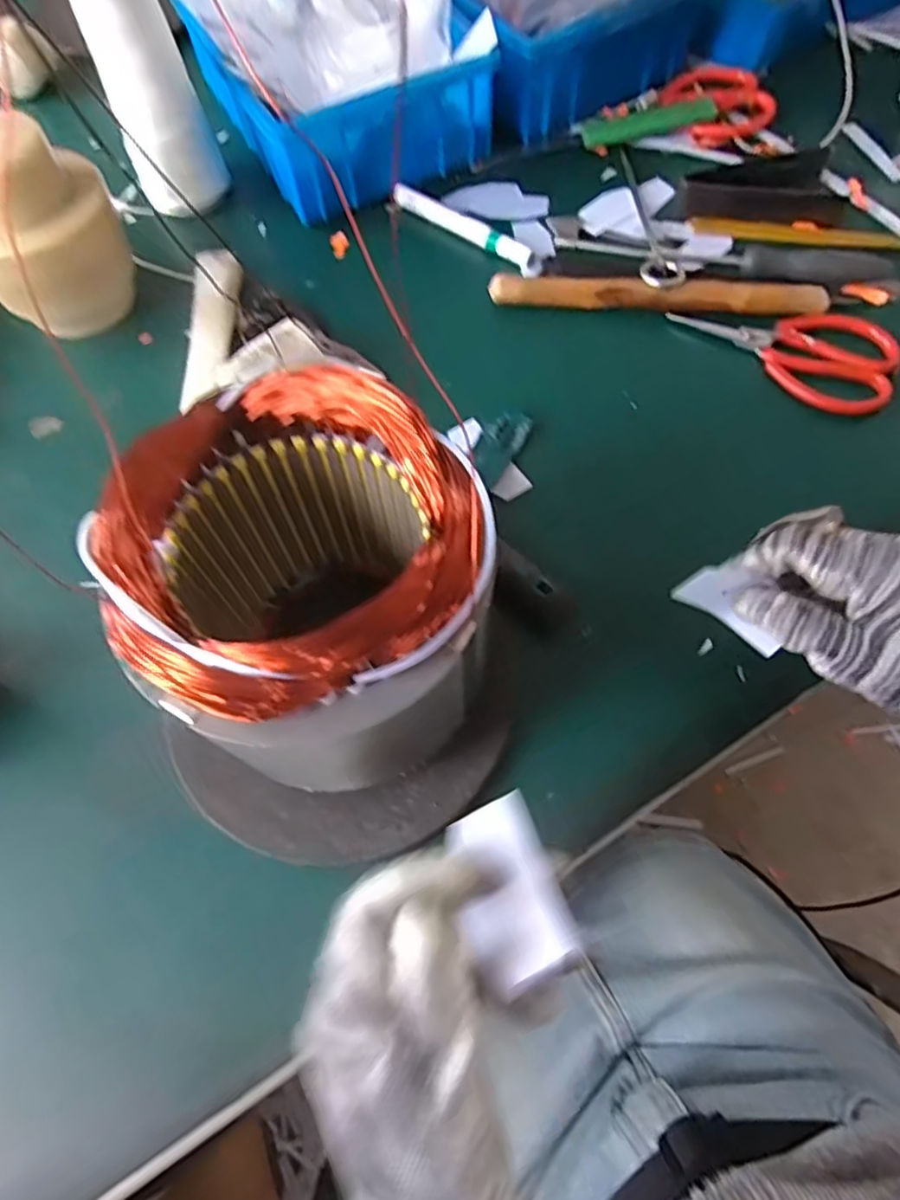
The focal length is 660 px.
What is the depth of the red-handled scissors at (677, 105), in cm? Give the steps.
Opposite edges: (579, 125), (775, 117)
Real size parallel to the image plane ≈ 18.1 cm
Size in pixels = sqrt((775 - 579)^2 + (125 - 117)^2) = 196 px
Depth = focal length * real size / size in pixels = 660 * 18.1 / 196 = 60.9 cm
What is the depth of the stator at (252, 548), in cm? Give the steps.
Opposite edges: (305, 366), (305, 791)
Real size parallel to the image plane ≈ 19.3 cm
Size in pixels = 791 - 366 = 425 px
Depth = focal length * real size / size in pixels = 660 * 19.3 / 425 = 30.0 cm
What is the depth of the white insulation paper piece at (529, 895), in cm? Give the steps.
Opposite edges: (470, 812), (542, 983)
Real size parallel to the image plane ≈ 6.2 cm
Size in pixels = sqrt((542 - 470)^2 + (983 - 812)^2) = 186 px
Depth = focal length * real size / size in pixels = 660 * 6.2 / 186 = 22.0 cm
